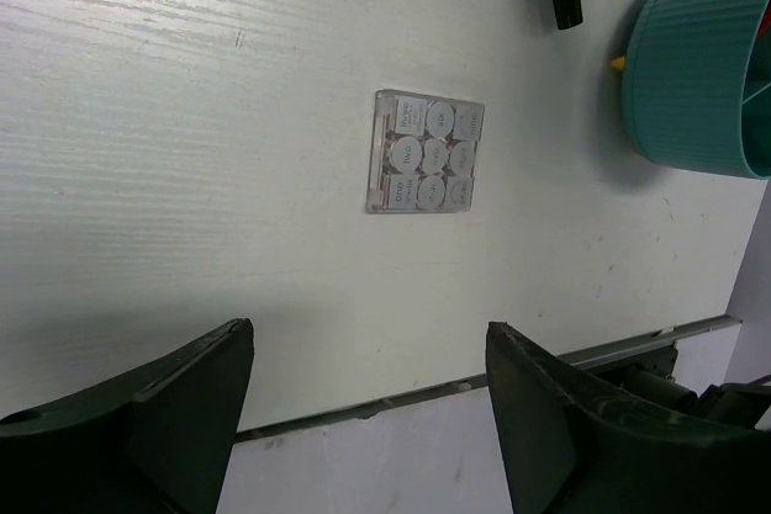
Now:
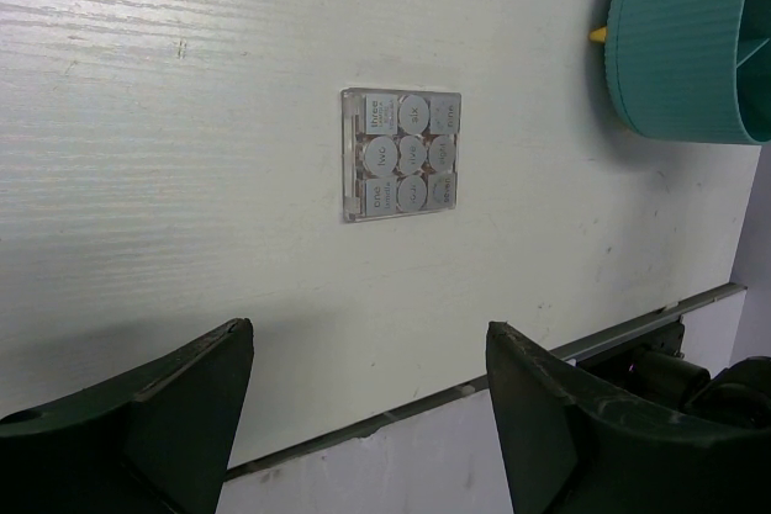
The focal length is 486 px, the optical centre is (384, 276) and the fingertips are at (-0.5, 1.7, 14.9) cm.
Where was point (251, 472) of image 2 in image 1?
[255, 438]
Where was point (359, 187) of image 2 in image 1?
[384, 181]
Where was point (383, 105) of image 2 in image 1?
[413, 107]
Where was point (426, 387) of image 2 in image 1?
[425, 379]
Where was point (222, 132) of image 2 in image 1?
[266, 117]
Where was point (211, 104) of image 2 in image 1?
[259, 91]
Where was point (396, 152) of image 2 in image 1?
[420, 152]
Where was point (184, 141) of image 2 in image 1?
[231, 122]
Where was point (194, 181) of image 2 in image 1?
[236, 160]
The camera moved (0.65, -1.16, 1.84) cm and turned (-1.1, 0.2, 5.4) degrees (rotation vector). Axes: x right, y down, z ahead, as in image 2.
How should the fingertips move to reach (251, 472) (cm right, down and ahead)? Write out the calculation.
Match in image 1: (255, 438)
Lens distortion: small
With the camera's turn undone = (255, 438) rotated by (1.1, -0.2, -5.4) degrees = (269, 439)
Parallax in y = 439 - 472 = -33 px
Pixels from centre = 439 - 276 = 163 px
Depth = (focal length × move down - pixels from centre × move ahead) / parallax = (486 × (-1.16) - 163 × 1.84) / (-33) = (-563.76 - 299.92) / (-33) = -863.68 / (-33) = 26.2 cm
Right of the camera ≈ -7.3 cm
Down from the camera ≈ 10.7 cm
Offset = (right, down, depth) - fingertips = (-7.3, 10.7, 26.2) - (-0.5, 1.7, 14.9) = (-6.8, 9.0, 11.3) cm
Between the fingers? no
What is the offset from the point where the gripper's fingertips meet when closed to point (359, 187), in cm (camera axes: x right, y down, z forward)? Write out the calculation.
Match in image 1: (384, 181)
Lens distortion: small
With the camera's turn undone = (384, 181) rotated by (1.1, -0.2, -5.4) degrees = (373, 172)
Parallax in y = 172 - 187 = -15 px
Pixels from centre = 172 - 276 = -104 px
Depth = (focal length × move down - pixels from centre × move ahead) / parallax = (486 × (-1.16) - (-104) × 1.84) / (-15) = (-563.76 - (-191.36)) / (-15) = -372.4 / (-15) = 24.8 cm
Right of the camera = (x - centre x) × depth / focal length = (359 - 384) × 24.8 / 486 = -1.3 cm
Down from the camera = (y - centre y) × depth / focal length = (187 - 276) × 24.8 / 486 = -4.5 cm
Offset = (right, down, depth) - fingertips = (-1.3, -4.5, 24.8) - (-0.5, 1.7, 14.9) = (-0.8, -6.2, 9.9) cm
Between the fingers? no
